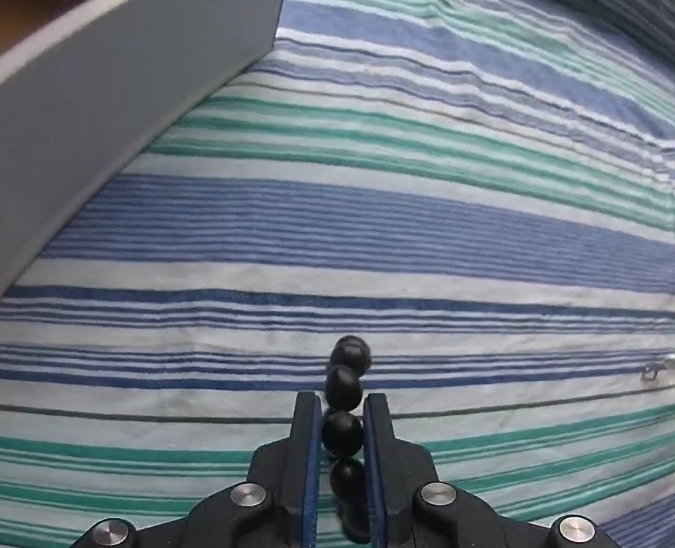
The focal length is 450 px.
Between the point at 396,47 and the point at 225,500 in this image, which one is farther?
the point at 396,47

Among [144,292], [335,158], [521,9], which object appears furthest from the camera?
[521,9]

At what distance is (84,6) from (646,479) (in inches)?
15.02

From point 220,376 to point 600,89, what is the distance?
46.5cm

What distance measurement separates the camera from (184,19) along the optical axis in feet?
0.588

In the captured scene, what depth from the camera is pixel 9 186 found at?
5.49 inches

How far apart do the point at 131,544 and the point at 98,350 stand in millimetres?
131

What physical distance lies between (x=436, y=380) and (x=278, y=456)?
128 mm

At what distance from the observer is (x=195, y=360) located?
0.182 metres

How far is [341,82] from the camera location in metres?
0.282

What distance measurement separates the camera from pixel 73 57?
13.4cm

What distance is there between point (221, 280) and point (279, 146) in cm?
8.9

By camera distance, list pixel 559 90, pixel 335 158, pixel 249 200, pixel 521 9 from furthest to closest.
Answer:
1. pixel 521 9
2. pixel 559 90
3. pixel 335 158
4. pixel 249 200

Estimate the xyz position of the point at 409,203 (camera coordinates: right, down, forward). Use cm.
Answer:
(4.0, -4.0, 25.1)

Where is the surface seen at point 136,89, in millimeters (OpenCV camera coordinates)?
(-93, -87, 183)

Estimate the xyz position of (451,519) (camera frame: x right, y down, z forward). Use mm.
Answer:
(20, 43, 69)

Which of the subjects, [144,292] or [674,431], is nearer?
[144,292]

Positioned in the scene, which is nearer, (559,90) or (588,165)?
(588,165)

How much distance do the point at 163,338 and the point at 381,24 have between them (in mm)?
297

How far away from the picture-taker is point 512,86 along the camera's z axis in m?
0.340

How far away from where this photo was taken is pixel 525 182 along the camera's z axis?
0.950ft

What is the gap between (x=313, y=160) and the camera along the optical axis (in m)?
0.247

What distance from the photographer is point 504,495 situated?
7.49 inches
